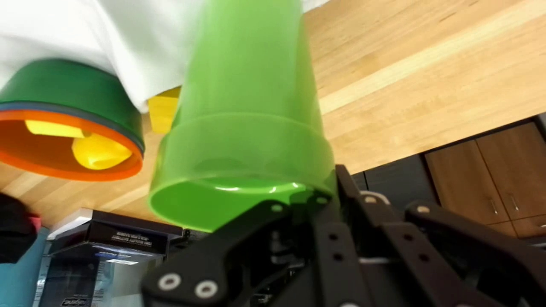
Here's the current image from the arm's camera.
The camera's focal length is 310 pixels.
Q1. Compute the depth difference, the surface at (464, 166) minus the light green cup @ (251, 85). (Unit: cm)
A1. about 207.8 centimeters

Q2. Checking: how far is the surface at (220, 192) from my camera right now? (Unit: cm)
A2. about 18.3 centimeters

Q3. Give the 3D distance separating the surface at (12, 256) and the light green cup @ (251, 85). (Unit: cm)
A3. about 65.1 centimeters

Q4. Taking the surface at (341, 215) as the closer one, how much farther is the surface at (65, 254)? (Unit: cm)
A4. about 47.1 centimeters

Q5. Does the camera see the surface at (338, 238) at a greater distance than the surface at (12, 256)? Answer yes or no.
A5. no

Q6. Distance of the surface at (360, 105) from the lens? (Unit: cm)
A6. about 34.5 centimeters

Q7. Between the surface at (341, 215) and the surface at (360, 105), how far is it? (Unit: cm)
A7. about 24.0 centimeters

